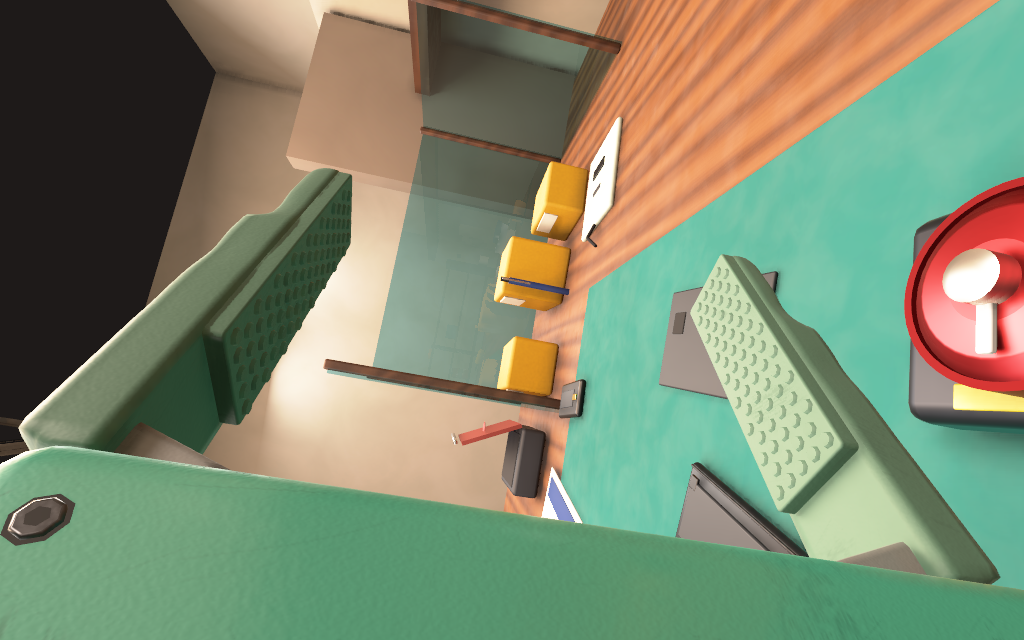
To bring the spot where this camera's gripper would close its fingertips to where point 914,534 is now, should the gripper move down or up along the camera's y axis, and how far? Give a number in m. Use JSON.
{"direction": "down", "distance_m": 0.053}

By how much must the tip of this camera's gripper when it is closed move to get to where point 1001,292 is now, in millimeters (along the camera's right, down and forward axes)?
(147, 12, 12)

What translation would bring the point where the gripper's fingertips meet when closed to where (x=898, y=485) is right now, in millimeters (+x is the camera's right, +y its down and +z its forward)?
(56, 47, -64)

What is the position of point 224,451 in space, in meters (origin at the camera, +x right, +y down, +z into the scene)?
(-1.326, 0.607, 2.296)

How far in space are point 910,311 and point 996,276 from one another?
4.3cm

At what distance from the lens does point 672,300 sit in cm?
52.0

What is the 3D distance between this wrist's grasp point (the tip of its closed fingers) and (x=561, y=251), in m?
0.974

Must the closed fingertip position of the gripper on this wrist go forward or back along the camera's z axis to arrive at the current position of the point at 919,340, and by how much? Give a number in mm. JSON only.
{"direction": "forward", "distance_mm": 46}

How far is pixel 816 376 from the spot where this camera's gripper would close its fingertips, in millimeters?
77

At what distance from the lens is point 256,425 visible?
7.651ft

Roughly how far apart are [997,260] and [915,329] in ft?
0.144

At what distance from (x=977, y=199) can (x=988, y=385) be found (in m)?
0.067

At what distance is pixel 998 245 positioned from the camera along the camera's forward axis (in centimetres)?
16.4

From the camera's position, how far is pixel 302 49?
2249mm

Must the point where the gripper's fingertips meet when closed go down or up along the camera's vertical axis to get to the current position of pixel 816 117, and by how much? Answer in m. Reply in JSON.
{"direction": "up", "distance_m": 0.126}

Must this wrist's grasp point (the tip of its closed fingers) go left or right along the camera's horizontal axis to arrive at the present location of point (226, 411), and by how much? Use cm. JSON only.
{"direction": "left", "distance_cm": 5.7}

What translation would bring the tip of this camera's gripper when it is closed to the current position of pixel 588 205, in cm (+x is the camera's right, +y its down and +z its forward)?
(14.4, -20.5, 83.5)

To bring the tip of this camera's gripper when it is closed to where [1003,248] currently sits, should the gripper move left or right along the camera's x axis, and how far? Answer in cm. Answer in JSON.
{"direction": "right", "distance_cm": 15.4}

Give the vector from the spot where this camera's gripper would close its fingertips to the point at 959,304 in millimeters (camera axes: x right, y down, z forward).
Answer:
(149, 15, 28)

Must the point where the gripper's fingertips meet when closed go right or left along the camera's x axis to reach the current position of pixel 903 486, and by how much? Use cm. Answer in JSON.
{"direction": "right", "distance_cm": 5.7}
